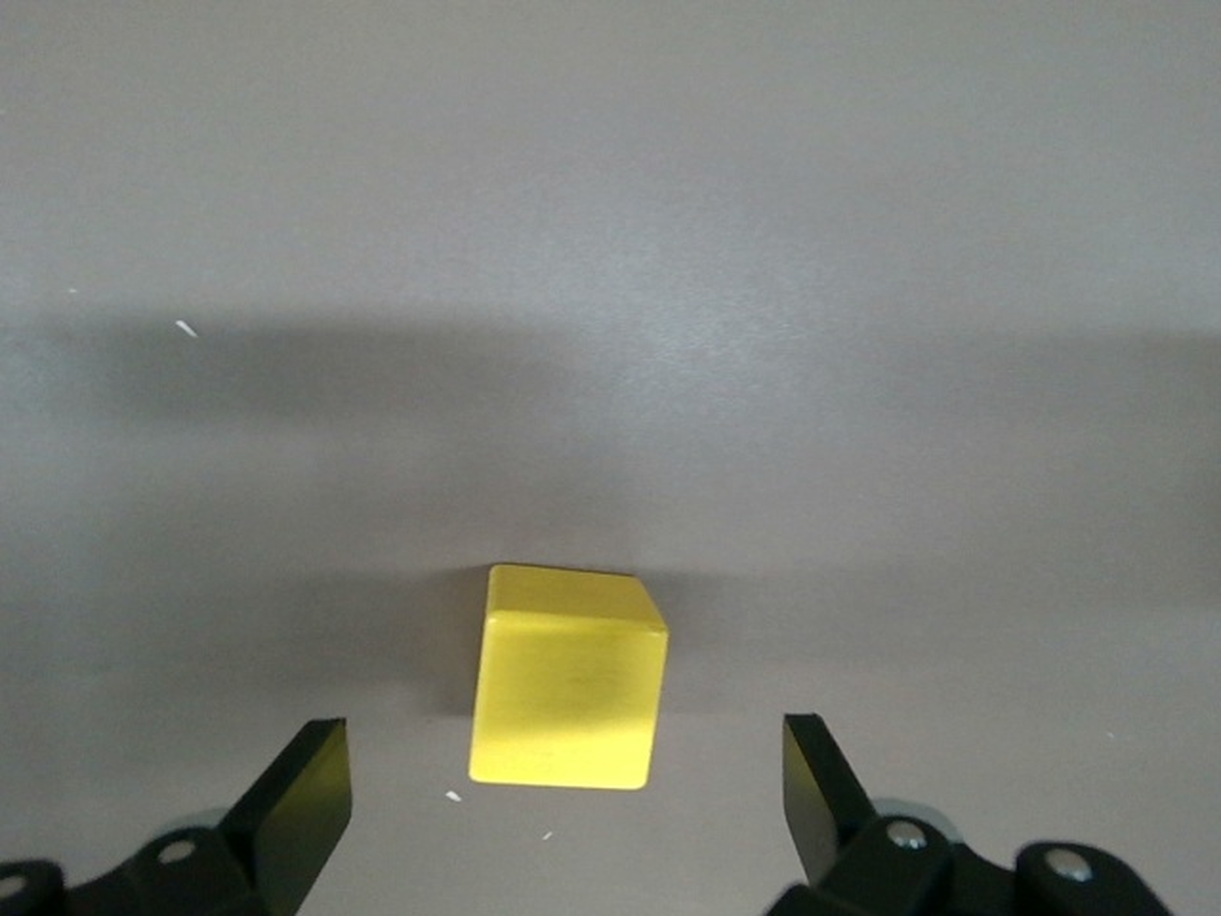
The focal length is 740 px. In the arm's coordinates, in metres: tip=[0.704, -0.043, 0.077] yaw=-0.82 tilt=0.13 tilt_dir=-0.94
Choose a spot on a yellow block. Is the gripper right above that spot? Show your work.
Yellow block: at (569, 680)
Where the gripper would land: (556, 665)
Error right in the picture ≈ 0.004 m
Error up in the picture ≈ -0.005 m
Picture right, in the arm's axes = (cos(yaw), sin(yaw)) = (cos(-0.82), sin(-0.82)) = (0.682, -0.731)
Picture up, in the arm's axes = (-sin(yaw), cos(yaw)) = (0.731, 0.682)
Move = error right × picture right + error up × picture up = 0.004 × (0.682, -0.731) + (-0.005) × (0.731, 0.682) = (-0.001, -0.006) m
Target = tip + move = (0.704, -0.043) + (-0.001, -0.006) = (0.703, -0.049) m
Distance to move = √((-0.001)² + (-0.006)²) = 0.006 m
Lined up (within 0.02 m)? 0.006 < 0.02, so yes
